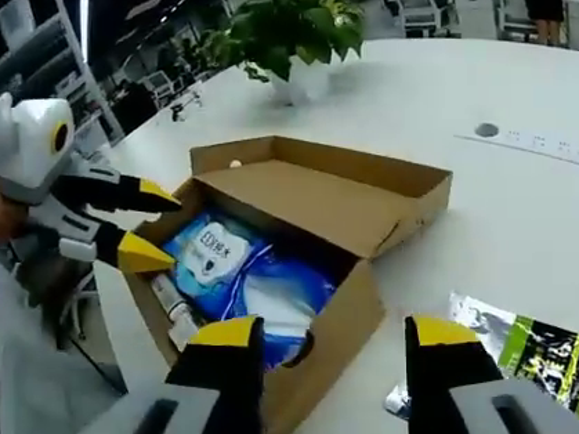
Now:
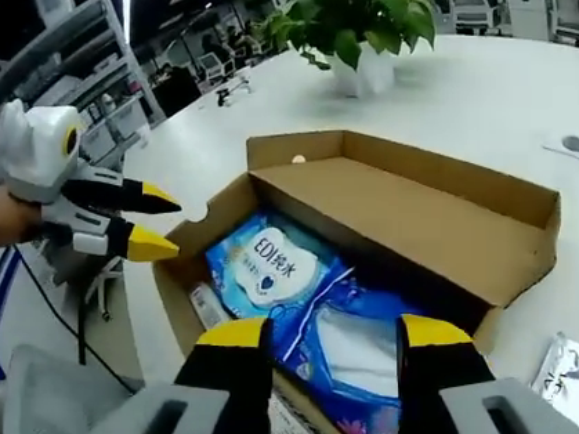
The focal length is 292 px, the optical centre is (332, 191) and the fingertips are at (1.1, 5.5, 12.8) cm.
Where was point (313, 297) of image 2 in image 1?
[240, 269]
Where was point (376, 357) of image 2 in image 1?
[291, 313]
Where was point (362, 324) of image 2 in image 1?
[277, 286]
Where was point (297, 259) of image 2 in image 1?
[232, 244]
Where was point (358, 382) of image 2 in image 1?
[275, 331]
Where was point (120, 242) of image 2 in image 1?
[109, 251]
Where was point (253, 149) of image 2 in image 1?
[196, 158]
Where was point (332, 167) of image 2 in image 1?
[264, 169]
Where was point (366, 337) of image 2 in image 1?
[283, 298]
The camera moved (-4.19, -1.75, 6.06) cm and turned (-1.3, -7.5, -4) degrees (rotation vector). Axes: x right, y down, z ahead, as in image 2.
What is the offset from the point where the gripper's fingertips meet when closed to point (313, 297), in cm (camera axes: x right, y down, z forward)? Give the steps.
Same point in image 1: (240, 269)
Lens distortion: small
With the camera's turn undone = (240, 269) rotated by (1.3, 7.5, 4) degrees = (276, 254)
Shift in y = 254 − 297 = -43 px
Pixels from centre = 254 − 191 = 63 px
Depth = (focal length × move down − pixels from centre × move ahead) ÷ shift = (292 × (-1.75) − 63 × 6.06) ÷ (-43) = (-511 − 381.78) ÷ (-43) = -892.78 ÷ (-43) = 20.8 cm
Right of the camera ≈ -1.5 cm
Down from the camera ≈ 7.9 cm
Offset = (right, down, depth) − fingertips = (-1.5, 7.9, 20.8) − (1.1, 5.5, 12.8) = (-2.6, 2.4, 8.0) cm
Between the fingers? no
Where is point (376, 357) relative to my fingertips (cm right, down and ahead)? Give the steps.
Same point in image 1: (291, 313)
Lens distortion: too large to triangulate
Estimated depth ≈ 17.2 cm
Right of the camera ≈ 2.9 cm
Down from the camera ≈ 11.2 cm
Offset = (right, down, depth) − fingertips = (2.9, 11.2, 17.2) − (1.1, 5.5, 12.8) = (1.8, 5.7, 4.4) cm
Between the fingers? no
